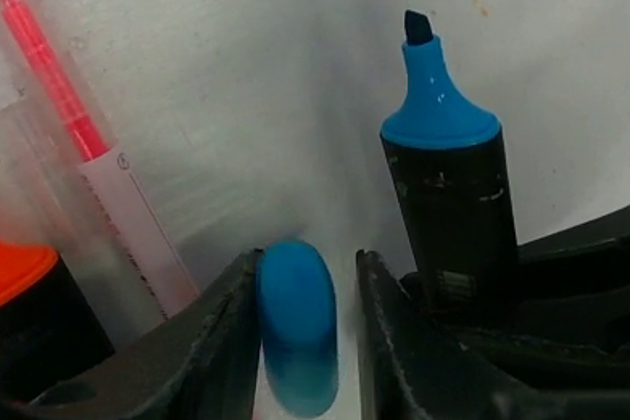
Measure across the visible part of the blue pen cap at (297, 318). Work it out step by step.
Actual size ~ 3.9 cm
Opposite edges: (293, 241), (304, 416)
Size in the image = sqrt((304 - 293)**2 + (416 - 241)**2) = 175 px
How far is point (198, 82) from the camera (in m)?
0.144
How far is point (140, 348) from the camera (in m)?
0.088
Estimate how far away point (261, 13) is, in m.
0.149
